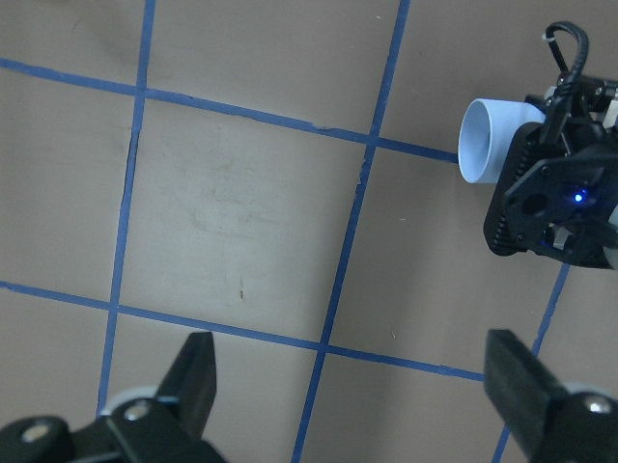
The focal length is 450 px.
Input: What is the depth value of point (197,52)? Give it in millimeters. Return JSON.
Output: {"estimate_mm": 440}
Input: which is nearer, point (508,400) or point (465,114)
Return JSON.
Output: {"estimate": "point (508,400)"}
Input: What depth does the camera see point (192,142) at? Give it in millimeters. Return JSON.
Output: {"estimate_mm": 460}
Input: If I'm looking through this camera, how far away is point (337,274)? Give it in millimeters. Return JSON.
Output: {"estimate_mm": 493}
